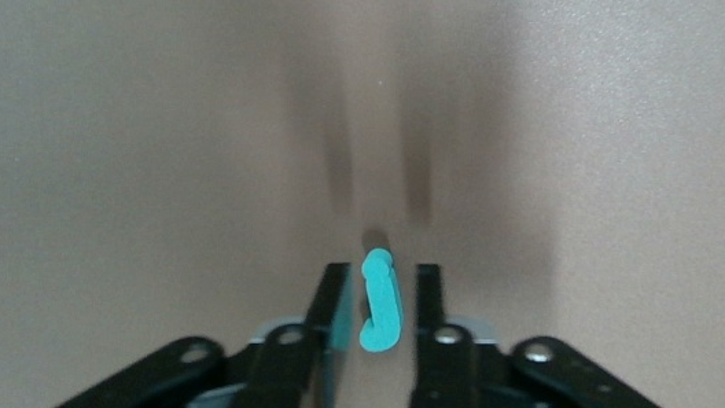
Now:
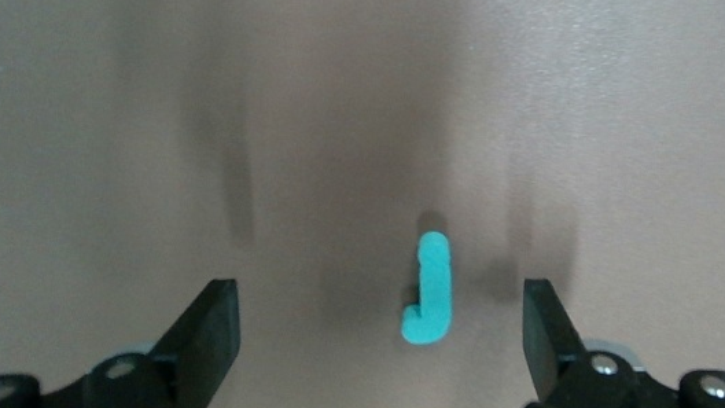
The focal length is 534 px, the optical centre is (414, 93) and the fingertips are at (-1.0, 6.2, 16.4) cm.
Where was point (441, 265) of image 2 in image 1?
[384, 278]
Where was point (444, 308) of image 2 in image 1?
[393, 315]
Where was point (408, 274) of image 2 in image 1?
[360, 290]
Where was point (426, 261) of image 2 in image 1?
[371, 277]
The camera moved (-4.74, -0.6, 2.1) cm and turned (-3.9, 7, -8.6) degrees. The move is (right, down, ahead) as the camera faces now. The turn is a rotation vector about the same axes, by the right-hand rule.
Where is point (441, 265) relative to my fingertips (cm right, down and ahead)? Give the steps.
In image 1: (384, 278)
Lens distortion: small
With the camera's turn undone = (384, 278) rotated by (3.9, -7, 8.6) degrees = (295, 230)
Shift in x = 295 - 441 = -146 px
Pixels from centre = 295 - 414 = -119 px
Depth = (focal length * move right - pixels from centre * move ahead) / shift = (534 * (-4.74) - (-119) * 2.1) / (-146) = (-2531.16 - (-249.9)) / (-146) = -2281.26 / (-146) = 15.6 cm
Right of the camera = (x - centre x) * depth / focal length = (441 - 414) * 15.6 / 534 = 0.8 cm
Down from the camera = (y - centre y) * depth / focal length = (265 - 93) * 15.6 / 534 = 5.0 cm
From the fingertips = (right, down, depth) - fingertips = (0.8, 5.0, 15.6) - (-1.0, 6.2, 16.4) = (1.8, -1.2, -0.8) cm
Is that point where the fingertips would close? maybe
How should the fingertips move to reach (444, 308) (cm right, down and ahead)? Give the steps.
In image 1: (393, 315)
Lens distortion: small
With the camera's turn undone = (393, 315) rotated by (3.9, -7, 8.6) degrees = (298, 266)
Shift in x = 298 - 444 = -146 px
Pixels from centre = 298 - 414 = -116 px
Depth = (focal length * move right - pixels from centre * move ahead) / shift = (534 * (-4.74) - (-116) * 2.1) / (-146) = (-2531.16 - (-243.6)) / (-146) = -2287.56 / (-146) = 15.7 cm
Right of the camera = (x - centre x) * depth / focal length = (444 - 414) * 15.7 / 534 = 0.9 cm
Down from the camera = (y - centre y) * depth / focal length = (308 - 93) * 15.7 / 534 = 6.3 cm
From the fingertips = (right, down, depth) - fingertips = (0.9, 6.3, 15.7) - (-1.0, 6.2, 16.4) = (1.9, 0.1, -0.7) cm
Is that point where the fingertips would close? yes
